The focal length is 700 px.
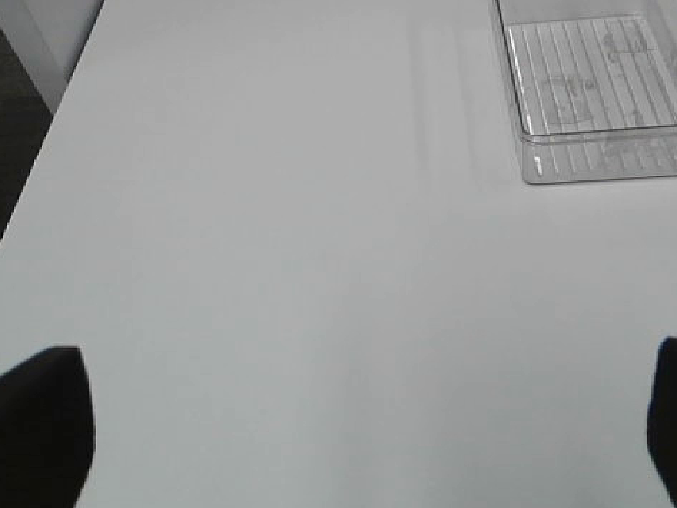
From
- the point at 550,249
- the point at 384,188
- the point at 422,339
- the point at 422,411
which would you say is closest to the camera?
the point at 422,411

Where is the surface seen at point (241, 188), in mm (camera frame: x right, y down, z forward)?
(-67, -45, 487)

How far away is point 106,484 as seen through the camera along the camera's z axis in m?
0.376

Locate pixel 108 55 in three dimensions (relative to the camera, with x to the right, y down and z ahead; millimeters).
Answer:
(-192, -167, 593)

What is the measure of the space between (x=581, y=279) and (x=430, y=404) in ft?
0.391

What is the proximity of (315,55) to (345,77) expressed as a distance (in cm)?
3.9

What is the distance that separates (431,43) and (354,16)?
0.077 m

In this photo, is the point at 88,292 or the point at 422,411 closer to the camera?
the point at 422,411

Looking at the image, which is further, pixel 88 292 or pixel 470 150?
pixel 470 150

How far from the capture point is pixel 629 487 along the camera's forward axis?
0.342 metres

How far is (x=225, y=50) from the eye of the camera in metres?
0.580

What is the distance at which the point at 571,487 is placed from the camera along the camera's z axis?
0.345 meters

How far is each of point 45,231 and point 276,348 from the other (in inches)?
7.47

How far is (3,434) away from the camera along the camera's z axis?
0.320ft

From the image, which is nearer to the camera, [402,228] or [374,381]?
[374,381]

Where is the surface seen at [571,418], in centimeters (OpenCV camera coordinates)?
(11.9, 8.4, 36.5)

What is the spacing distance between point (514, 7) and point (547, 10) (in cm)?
2.7

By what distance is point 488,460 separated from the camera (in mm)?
357

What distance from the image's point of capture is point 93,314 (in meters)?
0.438

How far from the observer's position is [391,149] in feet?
1.614

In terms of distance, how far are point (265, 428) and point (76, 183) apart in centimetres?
23.8

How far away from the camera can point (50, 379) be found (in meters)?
0.109

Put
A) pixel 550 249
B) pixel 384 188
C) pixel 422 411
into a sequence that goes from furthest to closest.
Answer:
pixel 384 188 > pixel 550 249 > pixel 422 411
